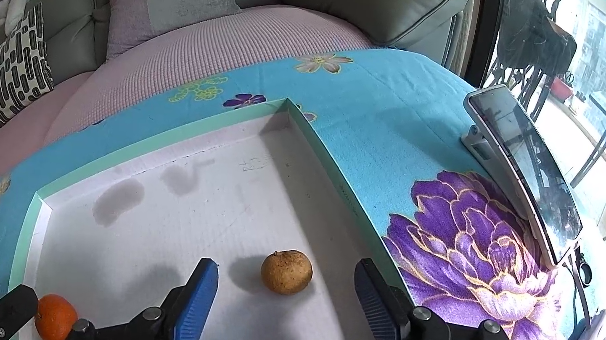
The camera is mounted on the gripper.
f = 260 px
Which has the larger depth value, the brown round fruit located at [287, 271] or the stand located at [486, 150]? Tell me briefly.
It would be the stand.
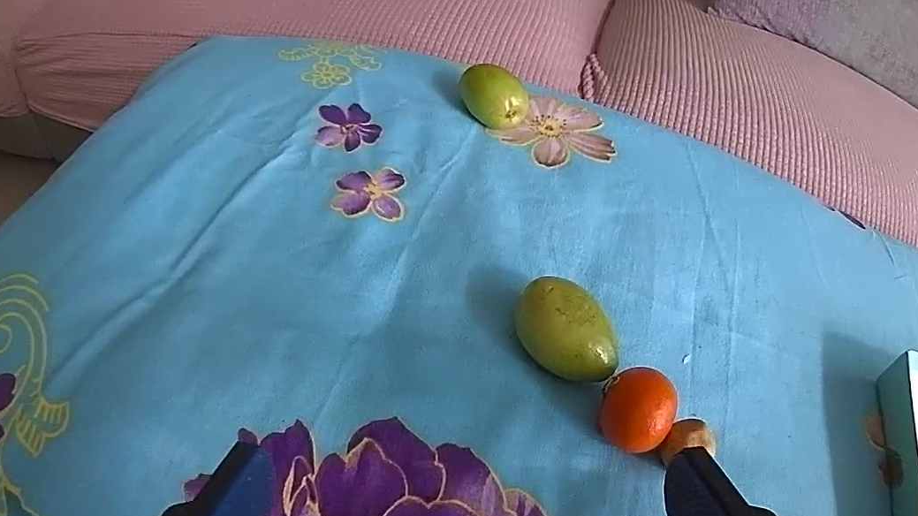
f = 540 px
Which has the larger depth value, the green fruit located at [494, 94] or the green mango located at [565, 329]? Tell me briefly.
It would be the green fruit.
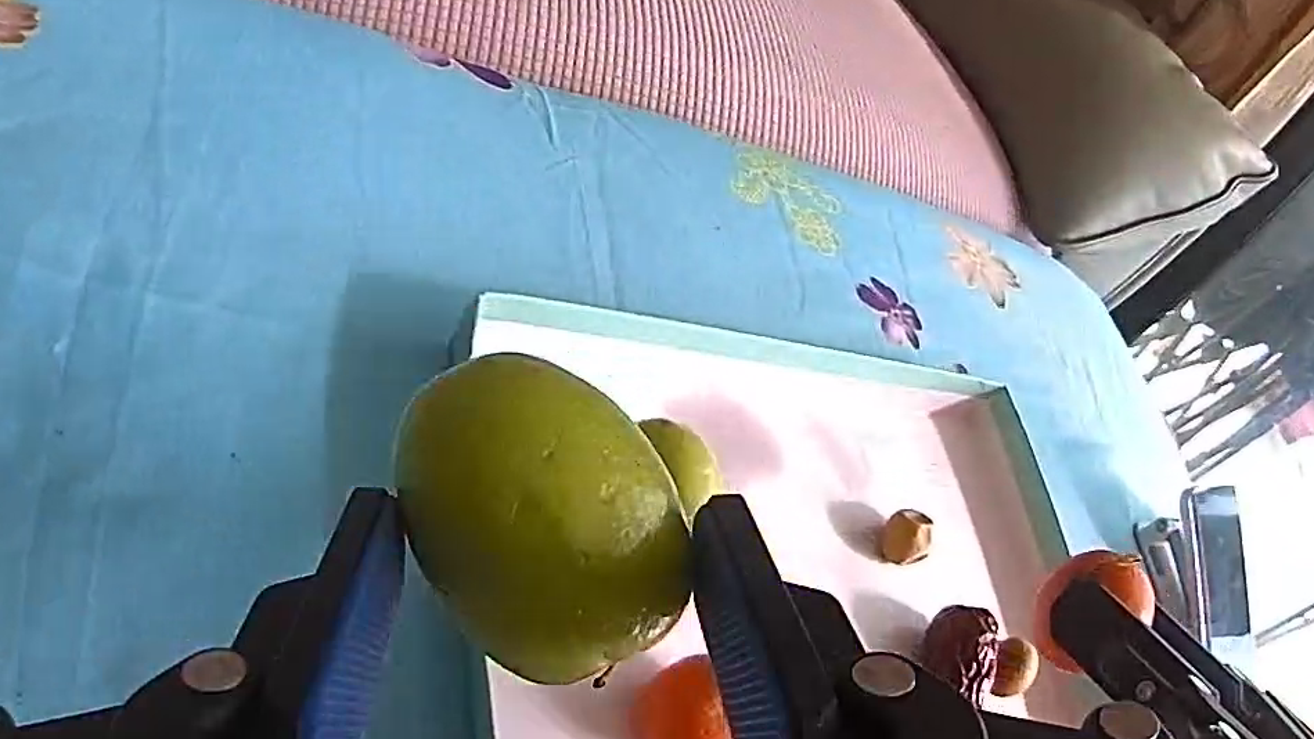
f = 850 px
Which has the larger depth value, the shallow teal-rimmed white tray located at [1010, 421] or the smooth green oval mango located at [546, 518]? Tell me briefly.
It would be the shallow teal-rimmed white tray.
